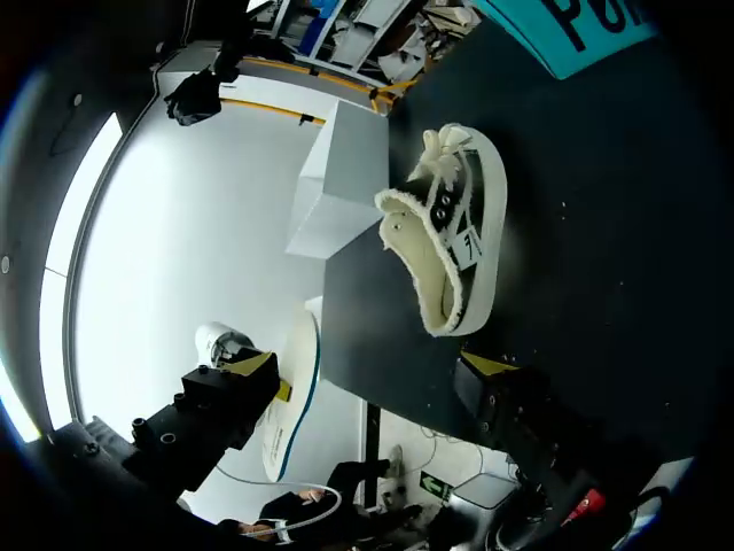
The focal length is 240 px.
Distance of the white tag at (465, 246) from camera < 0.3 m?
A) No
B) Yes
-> B
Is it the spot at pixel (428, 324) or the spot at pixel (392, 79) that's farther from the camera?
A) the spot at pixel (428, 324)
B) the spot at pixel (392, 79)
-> B
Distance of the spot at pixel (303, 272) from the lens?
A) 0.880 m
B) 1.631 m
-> B
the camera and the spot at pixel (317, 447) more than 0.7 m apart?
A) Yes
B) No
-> A
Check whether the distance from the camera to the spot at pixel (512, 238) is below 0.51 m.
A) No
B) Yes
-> B
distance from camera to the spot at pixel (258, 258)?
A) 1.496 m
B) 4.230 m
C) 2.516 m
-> A
